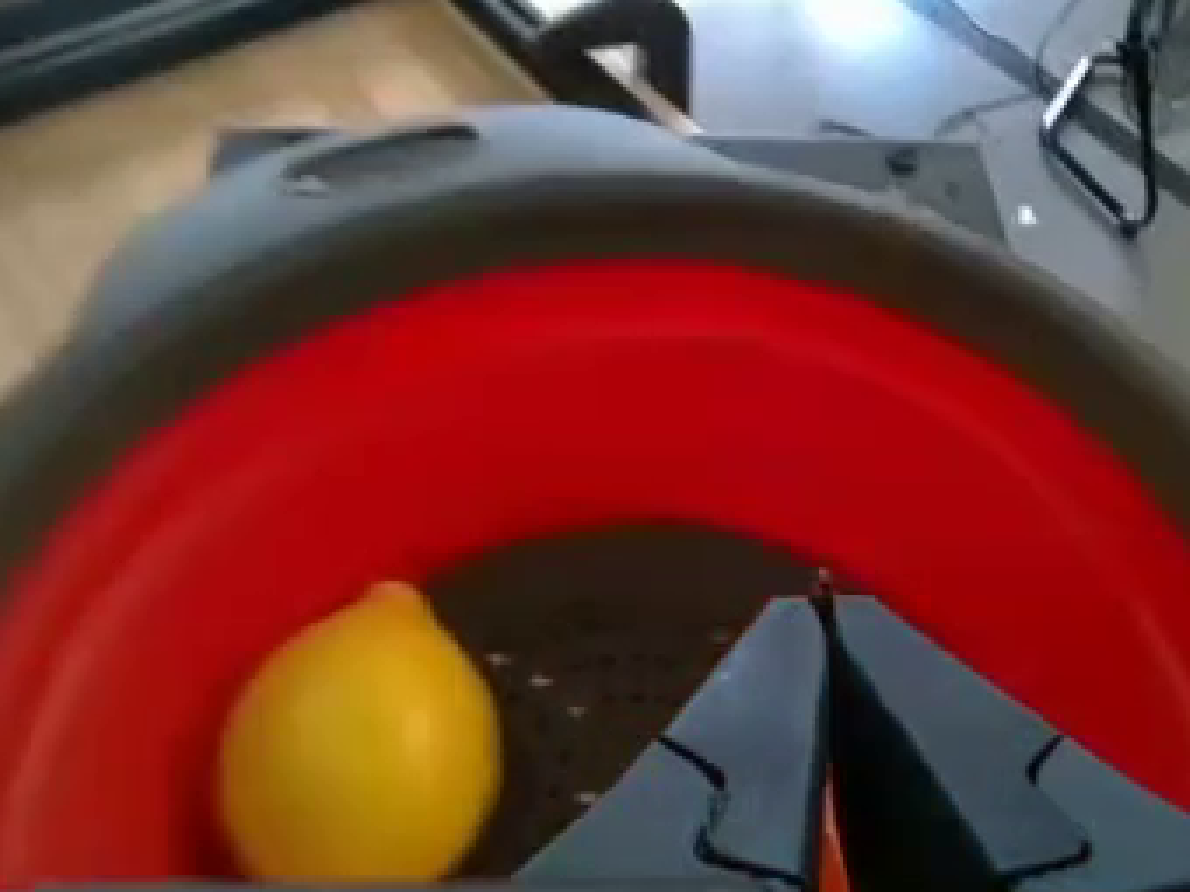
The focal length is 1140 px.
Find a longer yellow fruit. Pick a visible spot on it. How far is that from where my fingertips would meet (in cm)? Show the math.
Where the fingertips would meet: pixel (839, 632), depth: about 10.9 cm
Longer yellow fruit: pixel (362, 725), depth: about 17.2 cm
Ahead = object depth - fingertip depth = 17.2 - 10.9 = 6.3 cm
Right of the fingertips: about -6.6 cm
Down from the fingertips: about 2.5 cm
Straight-line distance = sqrt(ahead^2 + right^2 + down^2) = sqrt(6.3^2 + (-6.6)^2 + 2.5^2) = 9.5 cm
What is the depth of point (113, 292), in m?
0.172
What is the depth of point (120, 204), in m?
0.476
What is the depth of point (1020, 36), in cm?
204.2
